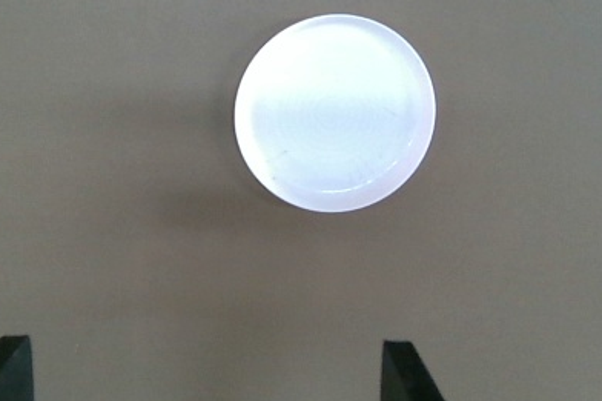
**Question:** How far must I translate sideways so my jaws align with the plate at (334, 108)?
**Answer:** right 0.093 metres

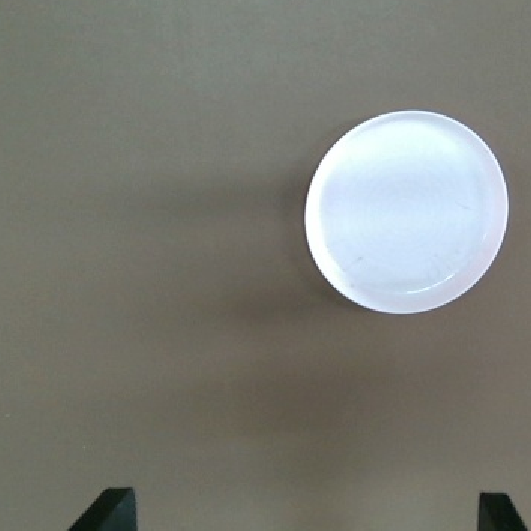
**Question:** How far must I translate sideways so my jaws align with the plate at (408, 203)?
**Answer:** right 0.069 metres

